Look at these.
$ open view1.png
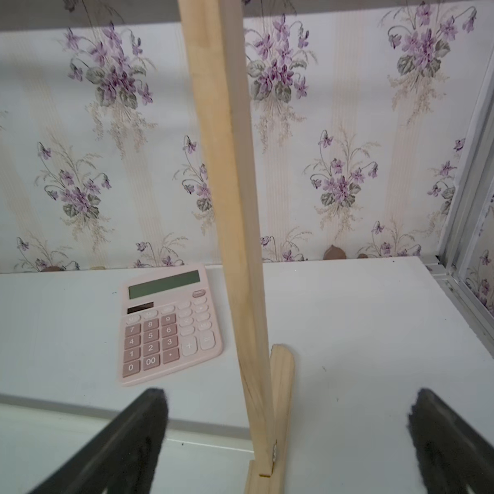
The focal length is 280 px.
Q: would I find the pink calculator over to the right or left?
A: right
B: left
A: B: left
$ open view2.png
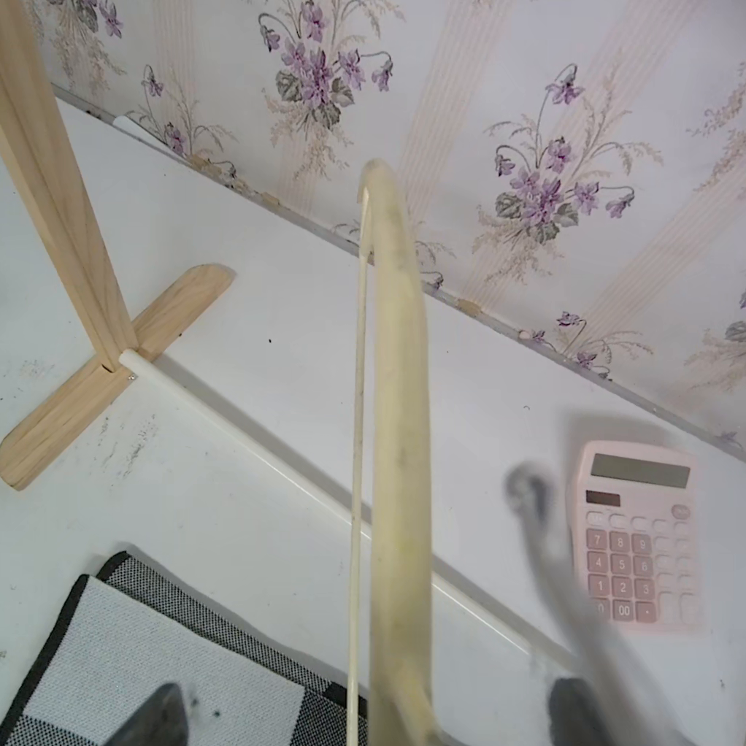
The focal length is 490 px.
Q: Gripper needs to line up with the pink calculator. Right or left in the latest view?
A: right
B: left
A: A: right
